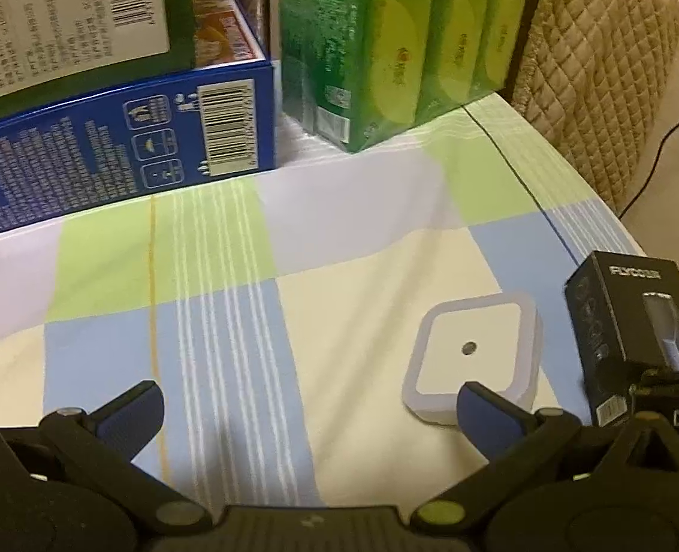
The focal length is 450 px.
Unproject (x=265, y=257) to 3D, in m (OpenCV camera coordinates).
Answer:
(-0.046, -0.012, 0.275)

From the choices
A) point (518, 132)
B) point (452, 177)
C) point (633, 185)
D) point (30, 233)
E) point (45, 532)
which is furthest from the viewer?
point (633, 185)

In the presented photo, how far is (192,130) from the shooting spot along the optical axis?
0.897ft

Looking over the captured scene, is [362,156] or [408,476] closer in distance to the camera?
[408,476]

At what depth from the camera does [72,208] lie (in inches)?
11.06

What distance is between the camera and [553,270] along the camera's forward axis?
0.29 metres

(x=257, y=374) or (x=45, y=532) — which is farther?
(x=257, y=374)

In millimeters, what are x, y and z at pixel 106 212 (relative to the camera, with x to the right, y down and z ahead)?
(-166, -46, 286)

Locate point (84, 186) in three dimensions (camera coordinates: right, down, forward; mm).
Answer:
(-177, -63, 270)

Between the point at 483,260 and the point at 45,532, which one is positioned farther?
the point at 483,260

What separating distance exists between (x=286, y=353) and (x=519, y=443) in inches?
6.58

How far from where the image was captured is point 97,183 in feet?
0.90

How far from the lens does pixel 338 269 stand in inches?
10.77

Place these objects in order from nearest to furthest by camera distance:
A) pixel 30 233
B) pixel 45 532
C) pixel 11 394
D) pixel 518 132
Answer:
pixel 45 532
pixel 11 394
pixel 30 233
pixel 518 132

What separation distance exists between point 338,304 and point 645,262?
7.96 inches

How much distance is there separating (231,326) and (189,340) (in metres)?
0.03

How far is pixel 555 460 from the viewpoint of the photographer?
3.00 inches

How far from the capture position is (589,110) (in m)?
0.57

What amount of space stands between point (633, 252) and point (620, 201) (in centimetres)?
56.4

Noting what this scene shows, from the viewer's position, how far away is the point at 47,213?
0.27 metres

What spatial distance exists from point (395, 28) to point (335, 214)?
0.469 ft

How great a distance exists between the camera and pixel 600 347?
22.0 cm

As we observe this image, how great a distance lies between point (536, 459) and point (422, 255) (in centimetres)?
21.7
